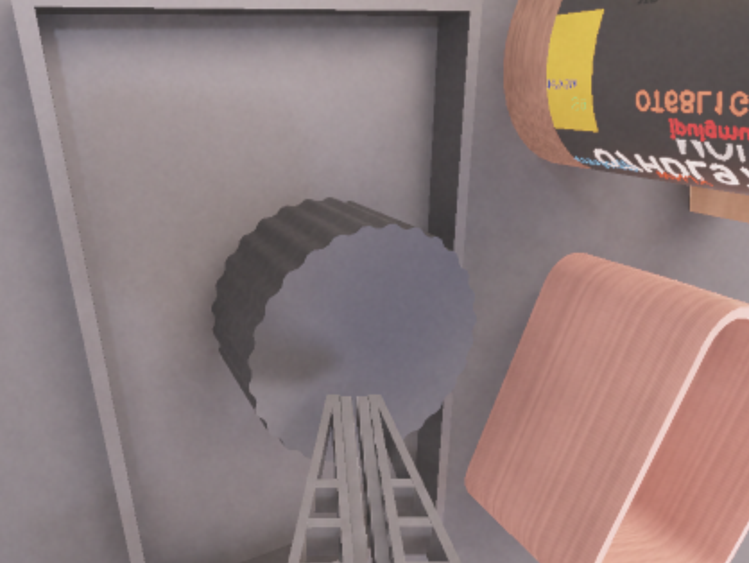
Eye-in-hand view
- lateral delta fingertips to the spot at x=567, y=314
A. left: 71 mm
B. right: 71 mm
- B.
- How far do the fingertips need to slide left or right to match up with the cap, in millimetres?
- Left: 2 mm
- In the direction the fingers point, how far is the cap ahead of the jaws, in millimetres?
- 11 mm
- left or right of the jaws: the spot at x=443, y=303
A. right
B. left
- A.
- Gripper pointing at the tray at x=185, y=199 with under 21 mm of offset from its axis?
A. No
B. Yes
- A.
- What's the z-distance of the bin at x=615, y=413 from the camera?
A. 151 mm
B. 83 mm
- A.
